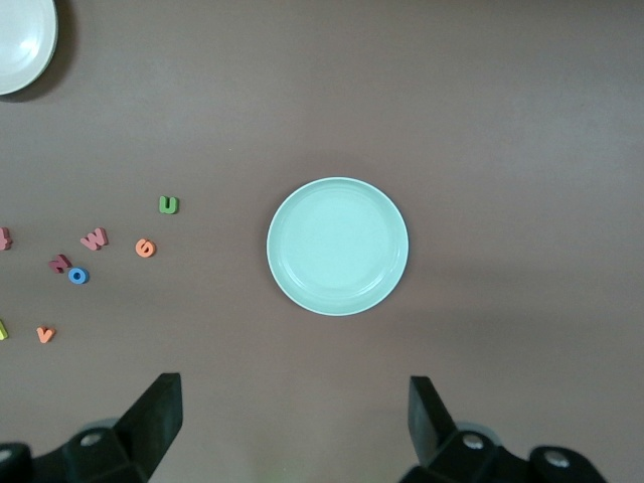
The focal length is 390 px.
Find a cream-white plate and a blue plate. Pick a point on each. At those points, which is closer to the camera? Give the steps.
Cream-white plate: pixel (27, 20), depth ≈ 50.5 cm
Blue plate: pixel (338, 242), depth ≈ 56.5 cm
Compare the depths: 50.5 < 56.5
Answer: cream-white plate
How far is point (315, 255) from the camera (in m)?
0.568
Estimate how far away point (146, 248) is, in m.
0.571
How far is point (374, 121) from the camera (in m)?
0.536
